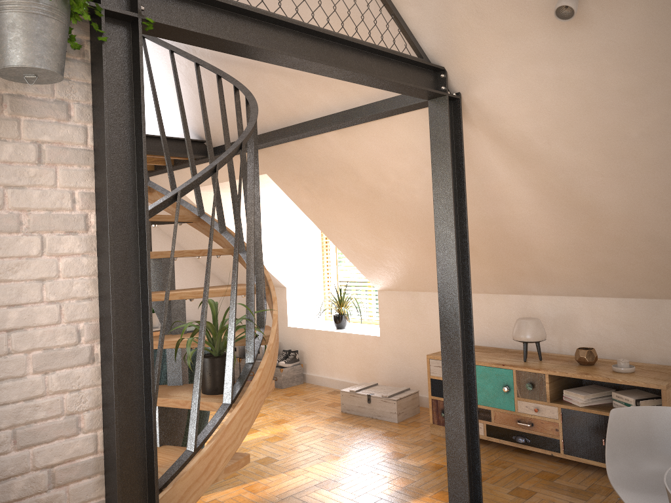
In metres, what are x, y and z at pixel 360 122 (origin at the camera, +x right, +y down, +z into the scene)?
(0.16, -0.68, 3.79)

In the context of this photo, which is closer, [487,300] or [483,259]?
[483,259]

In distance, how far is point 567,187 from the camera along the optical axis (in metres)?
3.52

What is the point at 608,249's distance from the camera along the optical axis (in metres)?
3.82

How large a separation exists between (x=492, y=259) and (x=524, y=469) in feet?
4.93

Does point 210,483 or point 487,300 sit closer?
point 210,483

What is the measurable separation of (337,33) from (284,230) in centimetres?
438

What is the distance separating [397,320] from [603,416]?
2281 mm

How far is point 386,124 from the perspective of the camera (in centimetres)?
377

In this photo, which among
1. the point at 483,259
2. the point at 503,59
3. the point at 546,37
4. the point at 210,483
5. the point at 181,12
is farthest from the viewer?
the point at 483,259

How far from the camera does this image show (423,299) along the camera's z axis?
5450 millimetres

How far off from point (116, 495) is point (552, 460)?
10.5 ft

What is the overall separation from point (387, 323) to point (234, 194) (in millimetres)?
2694

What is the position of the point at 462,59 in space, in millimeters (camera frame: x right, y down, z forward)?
(678, -892, 3090)

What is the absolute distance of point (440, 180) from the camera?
3235mm

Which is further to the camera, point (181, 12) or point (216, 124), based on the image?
point (216, 124)

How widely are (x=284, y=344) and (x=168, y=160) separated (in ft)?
11.6

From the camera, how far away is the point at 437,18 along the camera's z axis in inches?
116

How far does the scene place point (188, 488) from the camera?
2.21m

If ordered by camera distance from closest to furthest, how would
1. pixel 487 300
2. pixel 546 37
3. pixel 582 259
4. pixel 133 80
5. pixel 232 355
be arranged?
pixel 133 80 < pixel 232 355 < pixel 546 37 < pixel 582 259 < pixel 487 300

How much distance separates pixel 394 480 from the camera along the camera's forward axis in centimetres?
380

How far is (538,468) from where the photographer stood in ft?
12.7

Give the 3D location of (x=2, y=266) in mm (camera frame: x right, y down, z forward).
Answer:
(-983, 118, 1713)
